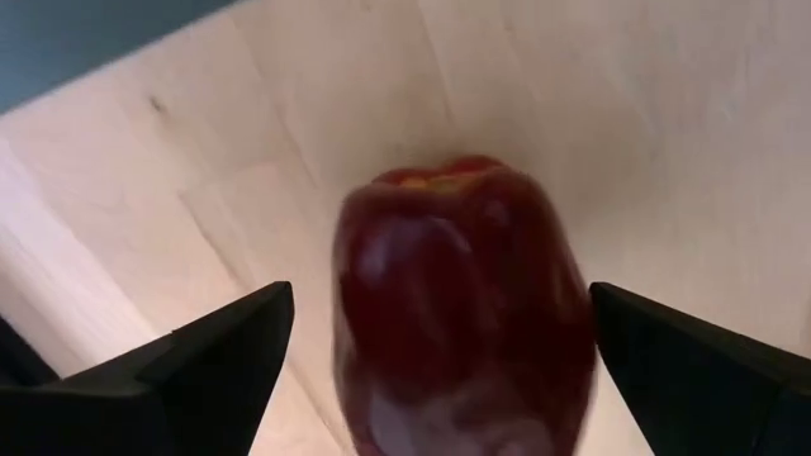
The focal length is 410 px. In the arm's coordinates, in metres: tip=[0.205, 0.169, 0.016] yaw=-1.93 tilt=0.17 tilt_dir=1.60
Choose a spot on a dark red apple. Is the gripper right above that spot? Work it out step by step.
Dark red apple: at (463, 310)
Spot straight below the gripper: (446, 303)
Gap right in the image ≈ 0.005 m
Gap up in the image ≈ 0.012 m
Image right, in the arm's axes = (cos(yaw), sin(yaw)) = (cos(-1.93), sin(-1.93)) = (-0.352, -0.936)
Image up, in the arm's axes = (-sin(yaw), cos(yaw)) = (0.936, -0.352)
Move = gap right × image right + gap up × image up = 0.005 × (-0.352, -0.936) + 0.012 × (0.936, -0.352) = (0.009, -0.009) m
Goal = tip + move = (0.205, 0.169) + (0.009, -0.009) = (0.214, 0.160) m
Distance to move = √(0.009² + (-0.009)²) = 0.013 m
Lined up (within 0.02 m)? 0.013 < 0.02, so yes
